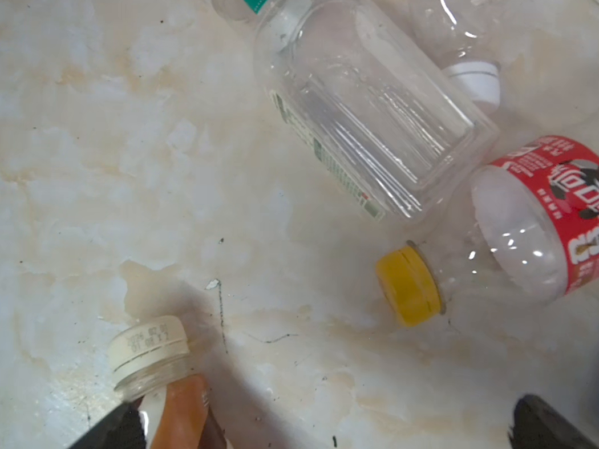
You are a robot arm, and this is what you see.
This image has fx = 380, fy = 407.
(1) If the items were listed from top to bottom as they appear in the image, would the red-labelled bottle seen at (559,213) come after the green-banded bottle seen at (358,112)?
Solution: yes
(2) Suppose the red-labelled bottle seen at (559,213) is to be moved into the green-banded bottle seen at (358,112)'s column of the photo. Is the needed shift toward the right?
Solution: no
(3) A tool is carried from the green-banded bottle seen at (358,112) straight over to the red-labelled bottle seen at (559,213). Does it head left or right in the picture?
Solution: right
